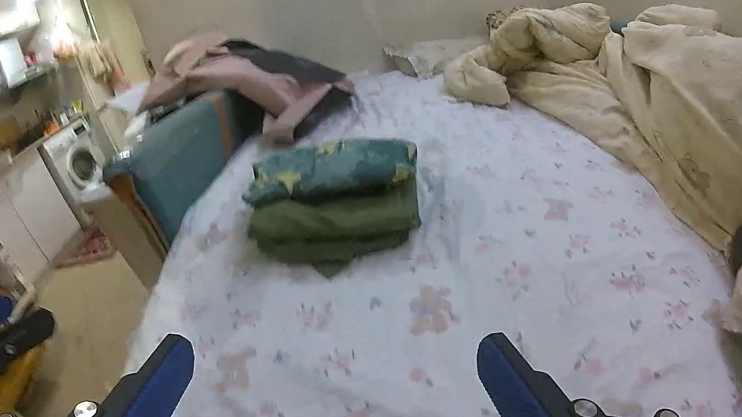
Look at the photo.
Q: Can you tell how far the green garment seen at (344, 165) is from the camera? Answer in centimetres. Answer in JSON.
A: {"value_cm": 52.4}
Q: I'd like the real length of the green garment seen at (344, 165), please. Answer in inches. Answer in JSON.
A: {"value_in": 11.1}
